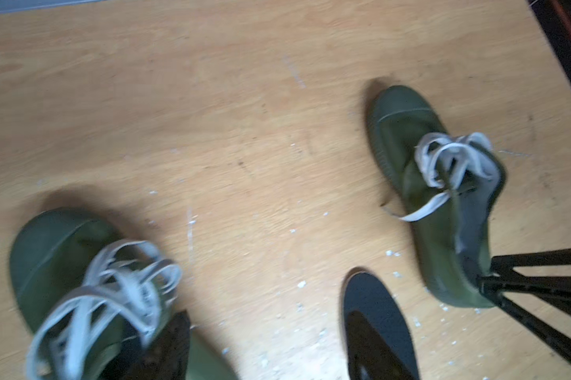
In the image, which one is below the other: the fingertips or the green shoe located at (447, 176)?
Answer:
the fingertips
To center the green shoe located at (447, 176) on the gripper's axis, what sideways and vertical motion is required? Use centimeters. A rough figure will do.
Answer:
18 cm right; 3 cm down
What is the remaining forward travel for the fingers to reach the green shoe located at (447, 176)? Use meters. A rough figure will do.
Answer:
about 0.17 m
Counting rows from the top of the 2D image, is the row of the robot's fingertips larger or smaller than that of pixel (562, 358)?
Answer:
smaller
